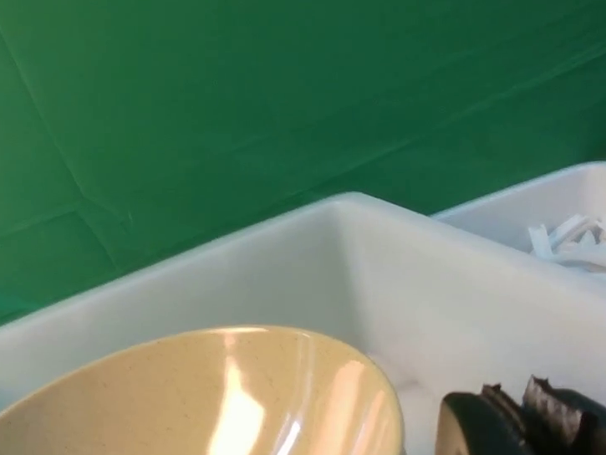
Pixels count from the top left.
Input: Estimate the camera's range to the bowl @ [185, 447].
Output: 393 millimeters.
Input: Estimate the camera's range to pixel [186, 89].
Output: 651 millimeters.
Input: Estimate the camera's range to pixel [505, 31].
Output: 720 millimeters.
Input: Estimate the camera's range to pixel [364, 324].
Output: 672 millimeters.
Input: Estimate the camera's range to pixel [145, 329].
Output: 625 millimeters.
Input: Estimate the camera's range to pixel [75, 218].
Output: 649 millimeters.
Input: If you stretched a string from the bowl @ [185, 447] straight to pixel [64, 360], how long would it be?
Output: 254 millimeters.
Input: Please identify which of pixel [464, 196] and pixel [64, 360] is nearest the camera.
Output: Pixel [64, 360].
